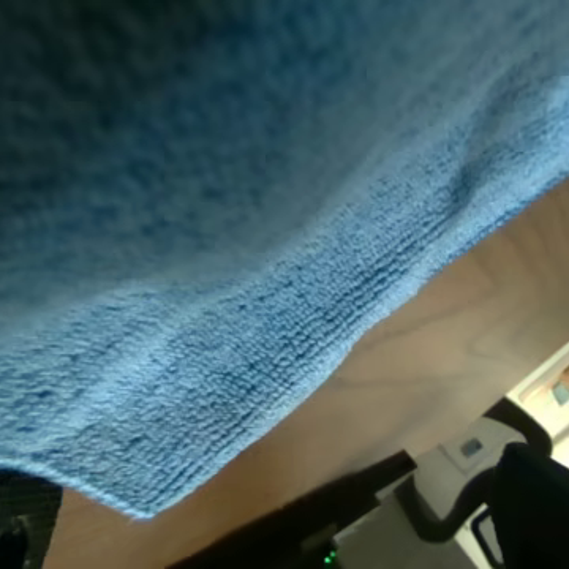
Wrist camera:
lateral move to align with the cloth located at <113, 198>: Left by 1.7 cm
